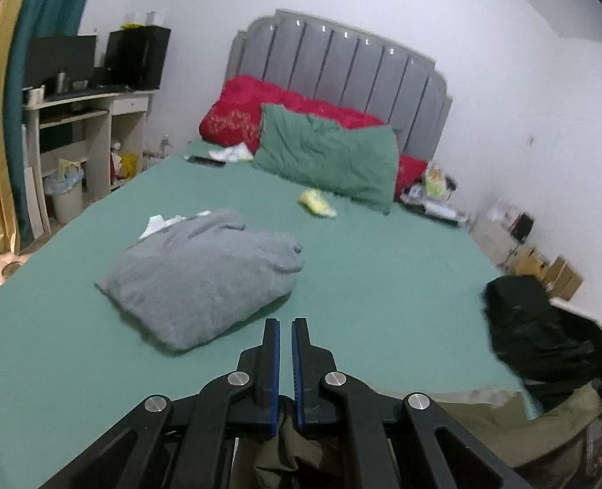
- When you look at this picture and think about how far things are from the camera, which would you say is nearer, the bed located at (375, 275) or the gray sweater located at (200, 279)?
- The gray sweater
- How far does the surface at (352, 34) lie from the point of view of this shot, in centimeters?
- 124 cm
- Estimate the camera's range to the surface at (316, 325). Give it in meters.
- 0.45 m
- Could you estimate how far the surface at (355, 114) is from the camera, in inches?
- 51 in
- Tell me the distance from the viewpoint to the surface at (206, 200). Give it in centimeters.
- 73 cm
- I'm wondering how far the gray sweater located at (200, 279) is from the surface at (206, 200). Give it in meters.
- 0.45 m
